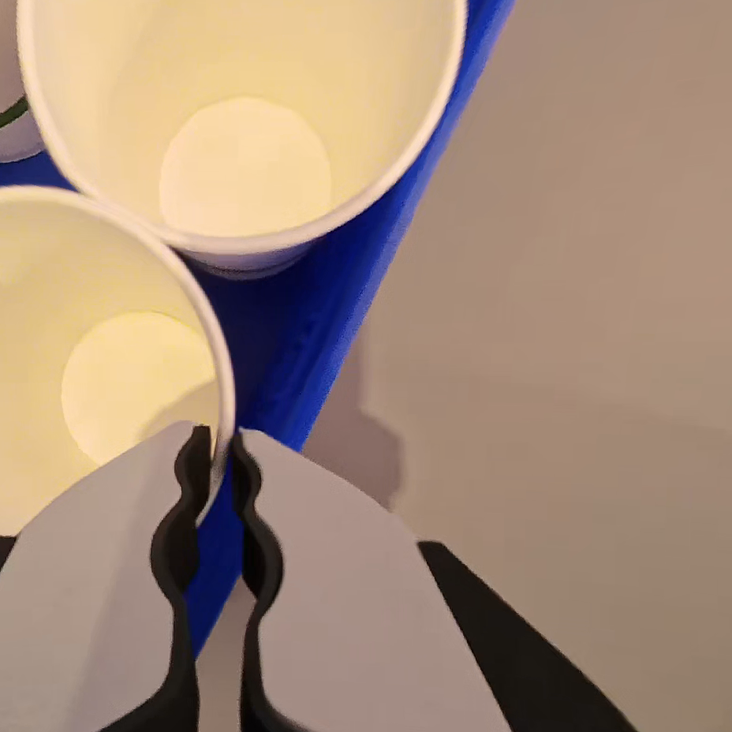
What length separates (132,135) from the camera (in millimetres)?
193

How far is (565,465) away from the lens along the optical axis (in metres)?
0.264

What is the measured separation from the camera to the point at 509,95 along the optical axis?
26.8 centimetres

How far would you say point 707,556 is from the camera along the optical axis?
271 mm

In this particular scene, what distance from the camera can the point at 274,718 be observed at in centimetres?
6.2

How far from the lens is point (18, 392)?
0.529ft
